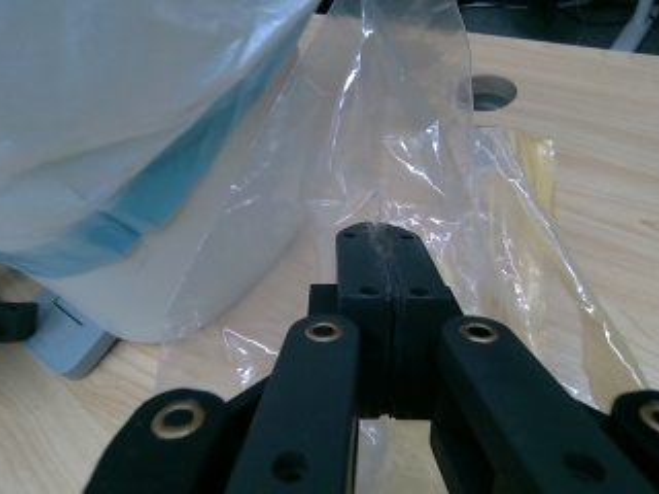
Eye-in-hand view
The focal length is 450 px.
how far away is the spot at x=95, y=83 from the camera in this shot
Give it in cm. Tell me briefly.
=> The distance from the camera to the spot at x=95, y=83 is 13.3cm.
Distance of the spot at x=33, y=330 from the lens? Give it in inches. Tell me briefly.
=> The spot at x=33, y=330 has a depth from the camera of 10.2in.
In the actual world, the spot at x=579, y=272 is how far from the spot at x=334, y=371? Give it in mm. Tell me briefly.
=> The straight-line distance between the spot at x=579, y=272 and the spot at x=334, y=371 is 207mm.
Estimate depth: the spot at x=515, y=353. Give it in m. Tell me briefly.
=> Along the camera's viewing axis, the spot at x=515, y=353 is 0.068m out.
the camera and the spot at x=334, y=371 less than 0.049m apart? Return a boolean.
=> false
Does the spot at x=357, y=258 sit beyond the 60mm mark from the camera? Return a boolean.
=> true
